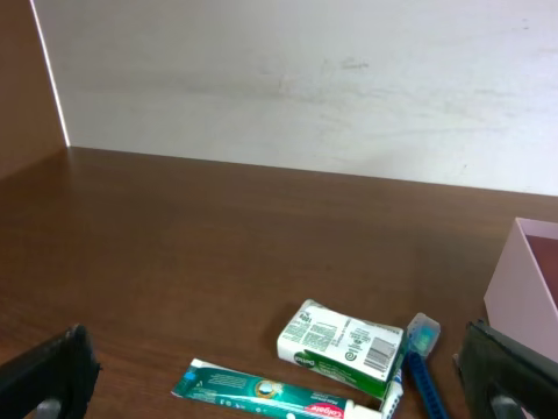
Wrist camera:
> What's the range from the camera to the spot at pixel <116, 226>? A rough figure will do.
It's 47 centimeters away.
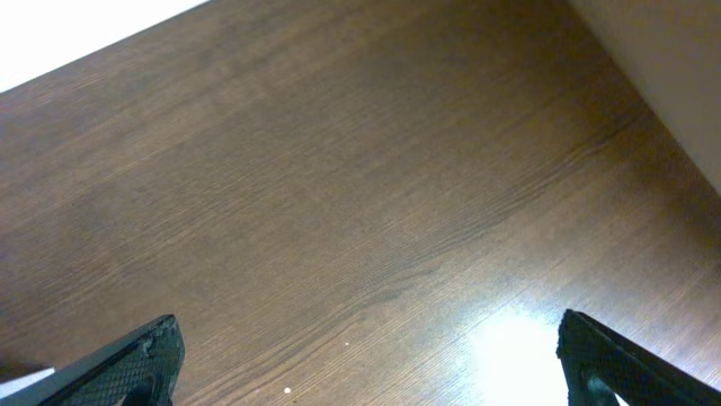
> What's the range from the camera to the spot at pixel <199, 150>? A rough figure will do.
It's 41 centimeters away.
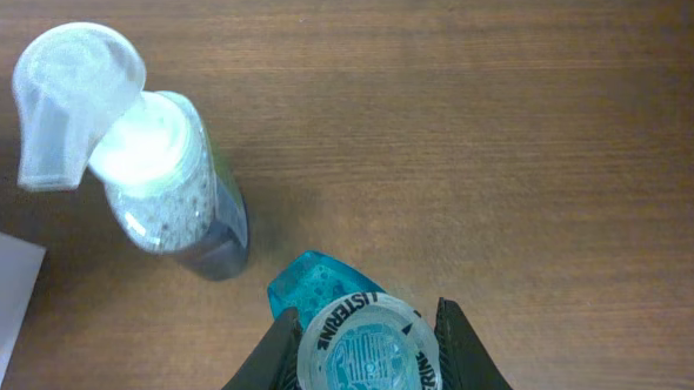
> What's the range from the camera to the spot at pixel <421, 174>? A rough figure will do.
It's 29 centimeters away.
